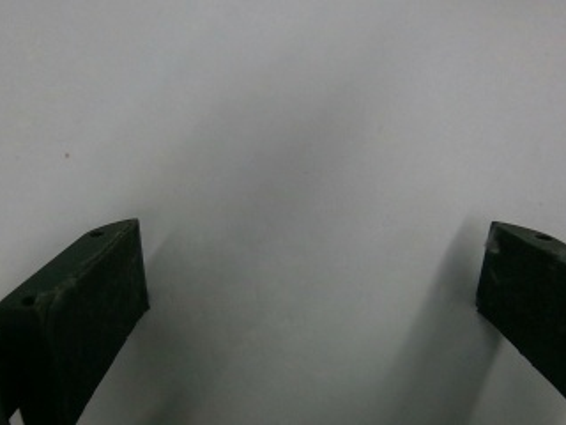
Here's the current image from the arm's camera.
Q: How far apart are the spot at 405,255 and the spot at 531,356 in real space, point to point?
A: 3.5 centimeters.
Q: What's the depth to the spot at 405,255?
A: 10.2 centimeters.
Q: The spot at 172,316 and the spot at 531,356: which is further from the camera?
A: The spot at 172,316.
Q: Using depth, how far is the spot at 501,50 from the spot at 411,323?
A: 8.9 centimeters.
